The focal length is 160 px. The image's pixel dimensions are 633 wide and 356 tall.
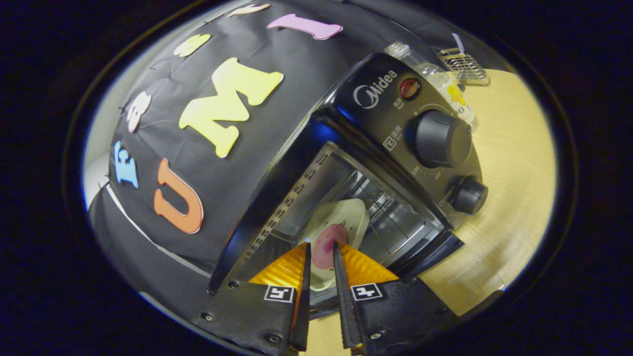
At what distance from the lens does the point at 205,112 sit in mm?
376

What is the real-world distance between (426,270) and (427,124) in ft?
0.528

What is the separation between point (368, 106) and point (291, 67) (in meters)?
0.467

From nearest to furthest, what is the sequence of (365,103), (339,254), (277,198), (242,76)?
(365,103)
(277,198)
(339,254)
(242,76)

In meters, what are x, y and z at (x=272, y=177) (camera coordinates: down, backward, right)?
(-0.002, -0.080, -0.024)

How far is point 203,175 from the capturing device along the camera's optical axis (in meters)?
0.436

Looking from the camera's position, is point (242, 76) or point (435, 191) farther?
point (242, 76)

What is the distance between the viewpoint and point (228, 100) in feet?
1.232

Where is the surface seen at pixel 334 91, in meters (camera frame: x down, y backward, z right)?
(-0.045, -0.060, 0.007)

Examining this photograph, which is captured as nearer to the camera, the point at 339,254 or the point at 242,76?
the point at 339,254

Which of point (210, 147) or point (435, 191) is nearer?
point (435, 191)

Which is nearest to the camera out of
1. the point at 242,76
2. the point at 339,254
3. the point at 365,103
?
the point at 365,103

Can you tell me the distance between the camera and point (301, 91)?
1.279 feet

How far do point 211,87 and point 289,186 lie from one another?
56.0 centimetres

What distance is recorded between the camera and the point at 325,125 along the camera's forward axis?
0.229 feet

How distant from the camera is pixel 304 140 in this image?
0.073m

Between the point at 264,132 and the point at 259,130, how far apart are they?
0.016 m

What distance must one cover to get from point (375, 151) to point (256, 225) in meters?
0.084

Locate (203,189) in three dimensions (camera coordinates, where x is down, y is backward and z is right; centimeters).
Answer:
(3.4, -45.0, -39.7)

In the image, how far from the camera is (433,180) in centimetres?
8.3

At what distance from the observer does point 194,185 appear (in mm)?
439

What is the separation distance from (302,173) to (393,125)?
54 millimetres

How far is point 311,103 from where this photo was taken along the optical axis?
1.330 ft
